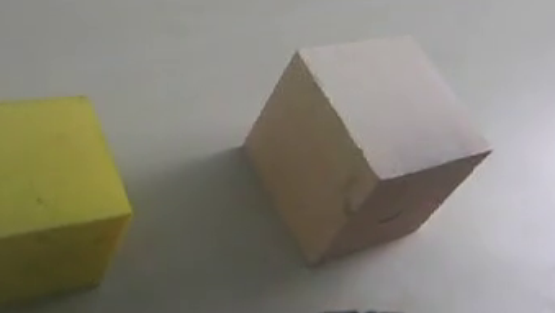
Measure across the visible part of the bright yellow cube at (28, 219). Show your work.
Physical span ≈ 8.1 cm
Edges: (5, 103), (44, 296)
Apparent span = √((44 − 5)² + (296 − 103)²) = 197 px
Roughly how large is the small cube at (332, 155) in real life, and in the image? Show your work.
Physical span ≈ 10.9 cm
Edges: (269, 194), (446, 86)
Apparent span = √((446 − 269)² + (194 − 86)²) = 207 px
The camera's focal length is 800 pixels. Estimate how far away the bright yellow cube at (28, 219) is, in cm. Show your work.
Depth = focal length × physical span ÷ apparent span = 800 × 8.1 ÷ 197 = 32.9 cm
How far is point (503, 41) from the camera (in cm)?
62.2
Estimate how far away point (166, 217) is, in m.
0.39
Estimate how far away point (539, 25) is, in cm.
66.1
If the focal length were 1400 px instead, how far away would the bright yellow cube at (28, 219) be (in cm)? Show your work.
Depth = focal length × physical span ÷ apparent span = 1400 × 8.1 ÷ 197 = 57.6 cm
